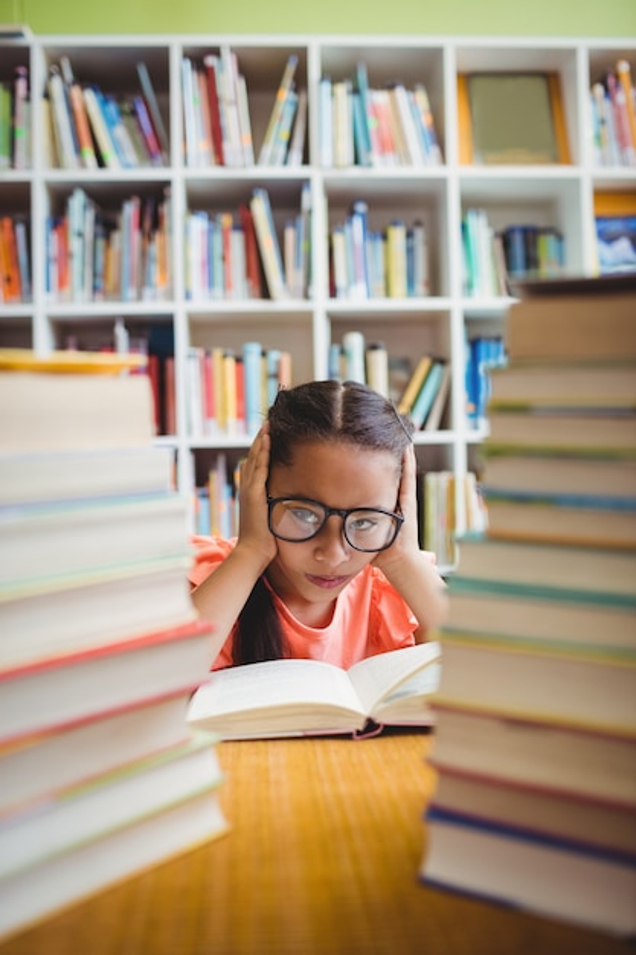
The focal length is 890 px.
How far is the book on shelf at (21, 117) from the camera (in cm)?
269.5
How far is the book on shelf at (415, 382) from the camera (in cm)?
283.2
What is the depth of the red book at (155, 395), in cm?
277.0
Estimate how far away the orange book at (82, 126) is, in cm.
270.1
